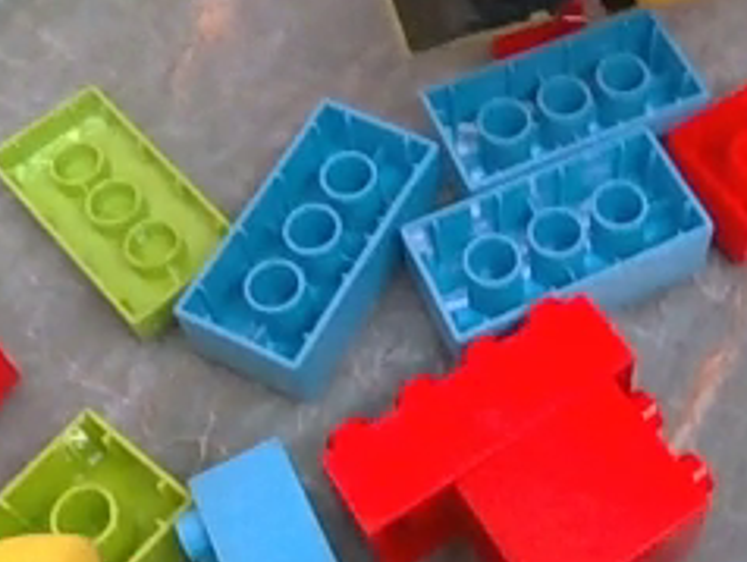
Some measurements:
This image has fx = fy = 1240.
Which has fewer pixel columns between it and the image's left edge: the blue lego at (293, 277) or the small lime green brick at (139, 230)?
the small lime green brick
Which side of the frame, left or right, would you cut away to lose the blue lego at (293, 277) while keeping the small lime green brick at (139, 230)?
right
